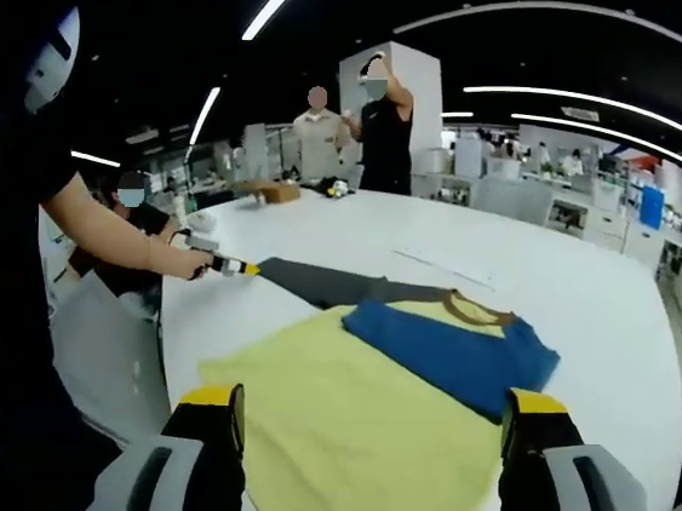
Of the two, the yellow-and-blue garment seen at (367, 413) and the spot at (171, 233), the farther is the spot at (171, 233).
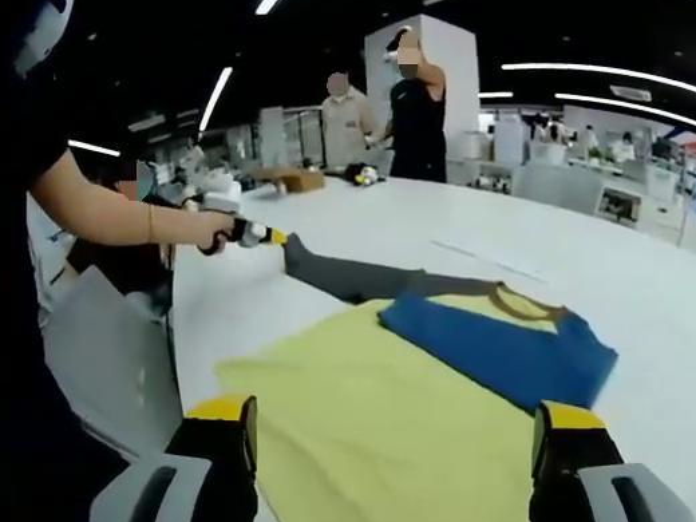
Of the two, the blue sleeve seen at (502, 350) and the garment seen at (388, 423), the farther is the blue sleeve.
